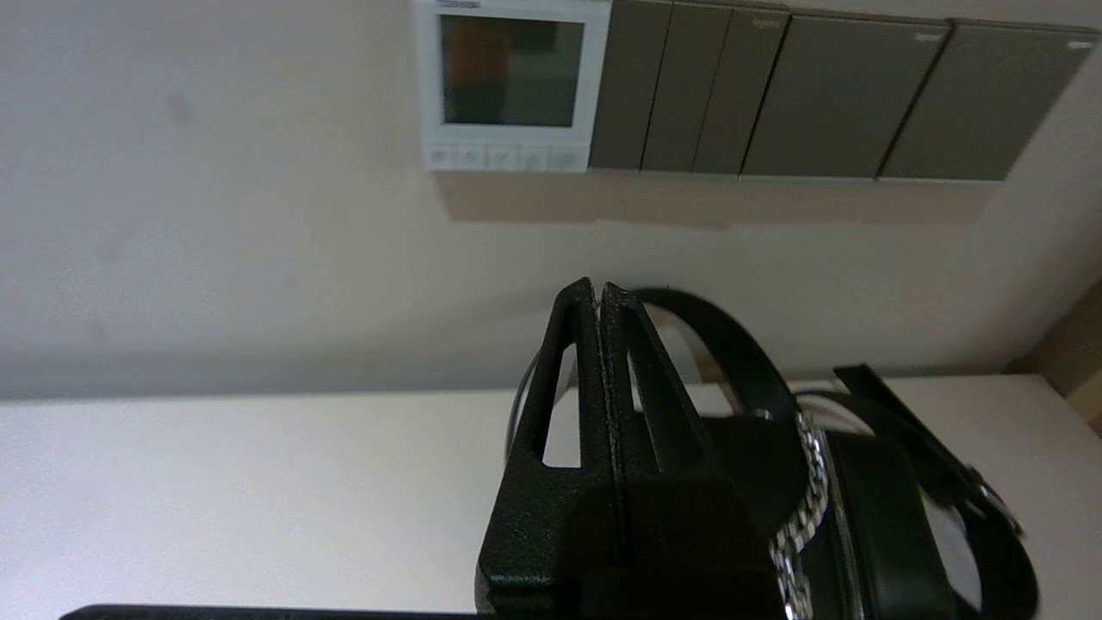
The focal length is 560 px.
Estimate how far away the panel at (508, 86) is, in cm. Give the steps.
Real span ≈ 8.4 cm
Endpoints: (418, 86), (597, 86)
Apparent span = 597 - 418 = 179 px
Distance = focal length * real span / apparent span = 560 * 8.4 / 179 = 26.3 cm
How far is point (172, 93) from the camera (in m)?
0.268
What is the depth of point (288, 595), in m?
0.295
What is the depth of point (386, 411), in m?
0.382
